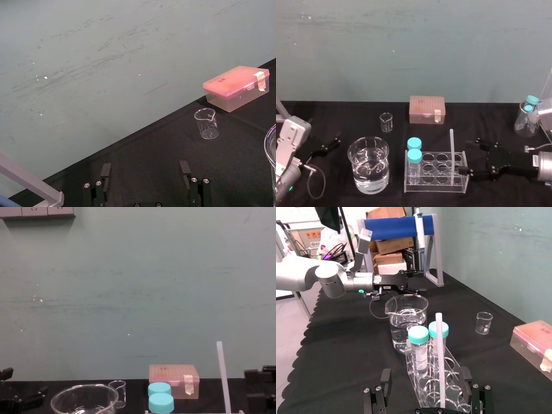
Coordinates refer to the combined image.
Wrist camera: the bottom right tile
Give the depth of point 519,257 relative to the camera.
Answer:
76.4 cm
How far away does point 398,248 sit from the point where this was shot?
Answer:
190.1 cm
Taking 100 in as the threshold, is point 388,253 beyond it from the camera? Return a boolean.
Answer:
False
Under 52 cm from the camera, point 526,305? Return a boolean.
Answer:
False
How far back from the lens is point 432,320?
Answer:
52.8 cm
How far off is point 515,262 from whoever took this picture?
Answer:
79.1 cm
